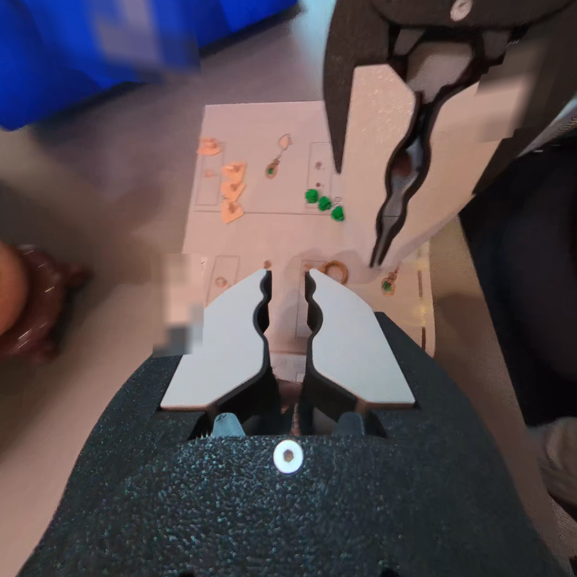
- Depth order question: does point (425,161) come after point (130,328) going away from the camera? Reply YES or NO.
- NO
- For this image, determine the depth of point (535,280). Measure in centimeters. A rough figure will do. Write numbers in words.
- Twenty-one centimetres
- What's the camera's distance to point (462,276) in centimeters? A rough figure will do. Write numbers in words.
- Sixteen centimetres
